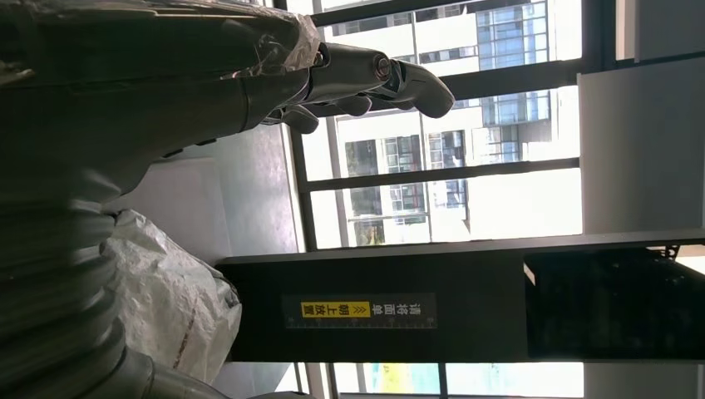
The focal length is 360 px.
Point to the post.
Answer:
(465, 307)

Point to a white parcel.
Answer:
[165, 299]

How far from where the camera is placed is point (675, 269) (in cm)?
37.9
